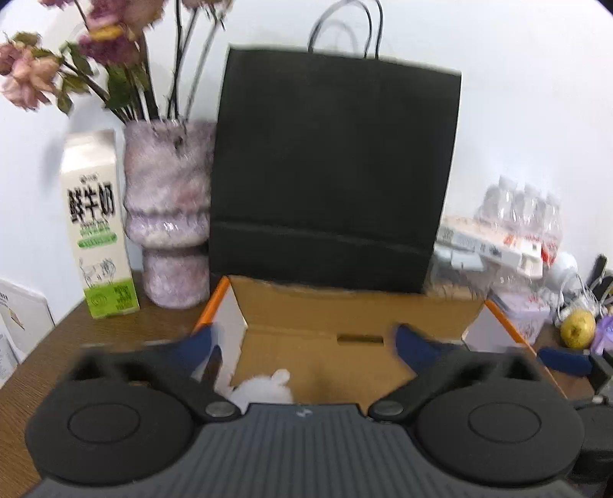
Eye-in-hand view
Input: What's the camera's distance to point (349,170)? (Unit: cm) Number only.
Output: 28.1
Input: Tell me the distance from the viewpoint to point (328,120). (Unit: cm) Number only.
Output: 26.4
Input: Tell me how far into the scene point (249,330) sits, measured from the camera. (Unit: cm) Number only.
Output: 33.2
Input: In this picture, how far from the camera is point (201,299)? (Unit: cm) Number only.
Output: 37.1
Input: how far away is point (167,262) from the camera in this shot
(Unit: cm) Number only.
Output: 32.9
